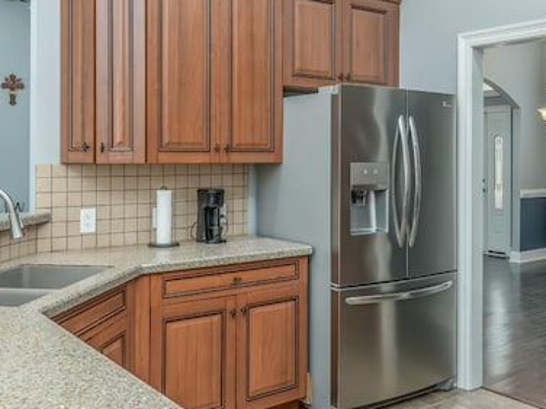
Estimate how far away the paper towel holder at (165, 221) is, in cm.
339.1
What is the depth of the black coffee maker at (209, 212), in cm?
343.9
